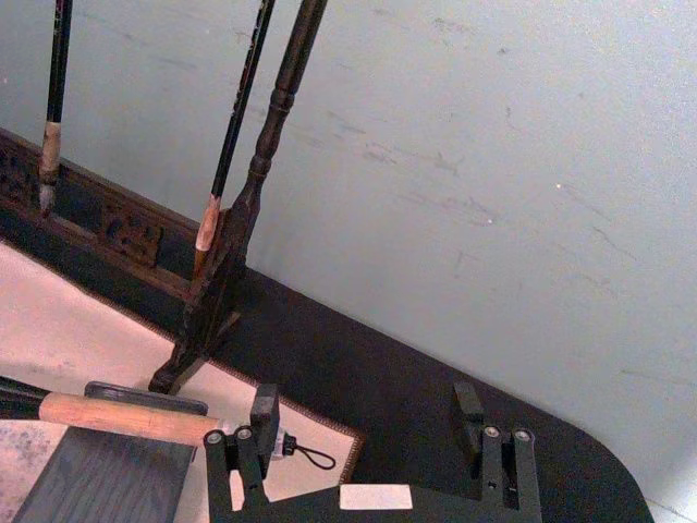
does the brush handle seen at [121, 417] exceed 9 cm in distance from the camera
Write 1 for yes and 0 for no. 1
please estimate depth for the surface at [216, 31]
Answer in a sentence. From where the picture was taken, the surface at [216, 31] is about 40 cm away.
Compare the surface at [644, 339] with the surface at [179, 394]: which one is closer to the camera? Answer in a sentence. Of the surface at [179, 394] and the surface at [644, 339], the one nearer the lens is the surface at [179, 394].
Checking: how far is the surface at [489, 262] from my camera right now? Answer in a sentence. Seen from the camera, the surface at [489, 262] lies at a depth of 41 cm.
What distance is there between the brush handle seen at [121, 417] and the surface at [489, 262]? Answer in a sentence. Taking depth into account, the brush handle seen at [121, 417] and the surface at [489, 262] are 33 cm apart.
